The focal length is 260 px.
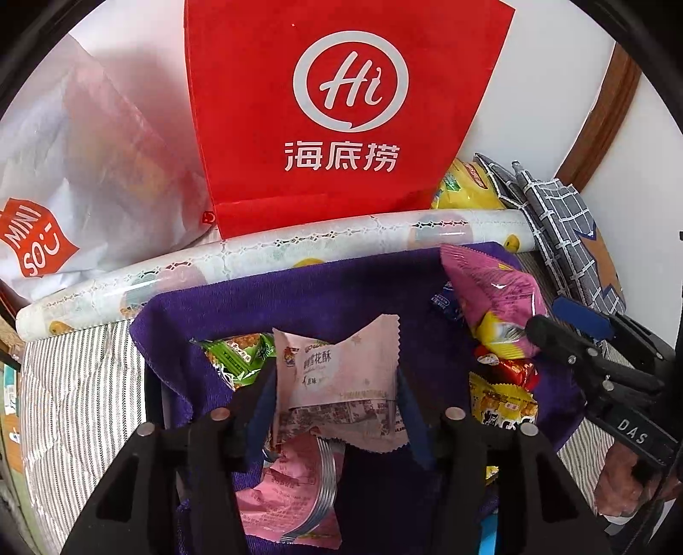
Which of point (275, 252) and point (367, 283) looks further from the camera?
point (367, 283)

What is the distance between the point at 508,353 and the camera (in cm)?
15.1

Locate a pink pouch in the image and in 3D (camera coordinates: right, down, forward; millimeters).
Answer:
(294, 483), at (-19, 82, 94)

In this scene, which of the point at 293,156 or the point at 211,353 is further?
the point at 293,156

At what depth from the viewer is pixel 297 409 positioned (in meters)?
0.111

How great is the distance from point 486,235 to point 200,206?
0.303 m

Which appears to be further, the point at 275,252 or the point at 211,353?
the point at 275,252

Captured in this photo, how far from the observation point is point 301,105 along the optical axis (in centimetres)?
14.6

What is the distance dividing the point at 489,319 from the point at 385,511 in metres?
0.148

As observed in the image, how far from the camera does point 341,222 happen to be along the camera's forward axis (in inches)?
8.16

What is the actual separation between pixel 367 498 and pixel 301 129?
0.849 ft

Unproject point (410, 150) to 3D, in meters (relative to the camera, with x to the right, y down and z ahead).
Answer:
(0.064, -0.126, 0.194)

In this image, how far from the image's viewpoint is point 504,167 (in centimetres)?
36.9

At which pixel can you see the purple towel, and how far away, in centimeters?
(324, 299), 20.2 centimeters

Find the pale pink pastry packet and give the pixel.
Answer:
(342,376)

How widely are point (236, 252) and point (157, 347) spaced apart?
0.289ft

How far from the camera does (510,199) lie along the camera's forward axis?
299 mm

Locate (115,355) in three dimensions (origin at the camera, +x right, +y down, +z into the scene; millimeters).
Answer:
(-191, 51, 162)

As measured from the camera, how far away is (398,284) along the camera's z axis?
0.219 m

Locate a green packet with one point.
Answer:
[238,354]

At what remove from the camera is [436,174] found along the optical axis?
0.220m
